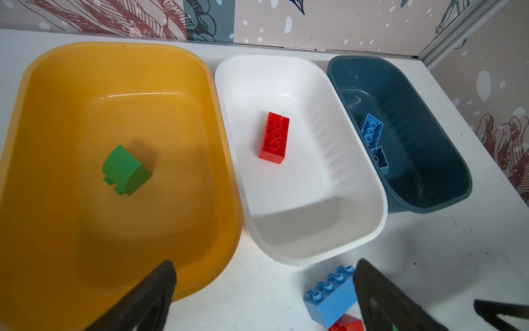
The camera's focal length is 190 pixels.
> If you cut out the green lego near (x=125, y=171) and the red lego near (x=276, y=131) and pasted them in a row reversing their left-to-right order, which would be leftmost, the green lego near (x=125, y=171) or the red lego near (x=276, y=131)?
the red lego
> If you extend the line from the red lego near (x=276, y=131) through the green lego near (x=125, y=171) beyond the green lego near (x=125, y=171), does it keep heading right or left horizontally?
left
> Using clock directions with 12 straight ahead, is the yellow tub near (x=85, y=239) nearer 3 o'clock or 9 o'clock for someone behind the camera facing the same way?
9 o'clock
> If something struck the yellow tub near (x=85, y=239) on its left as seen in the photo, would the yellow tub near (x=85, y=239) move toward the edge or the middle of the frame?
the middle
